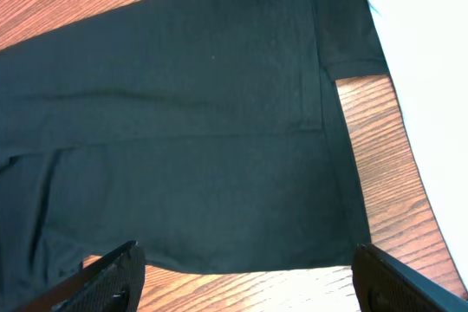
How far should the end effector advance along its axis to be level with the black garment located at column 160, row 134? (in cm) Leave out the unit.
23.0

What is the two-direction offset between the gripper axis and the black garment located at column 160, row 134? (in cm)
10.2 to the left and 4.2 down

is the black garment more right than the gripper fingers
nope

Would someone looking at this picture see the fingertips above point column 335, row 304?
yep

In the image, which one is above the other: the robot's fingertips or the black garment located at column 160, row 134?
the black garment located at column 160, row 134

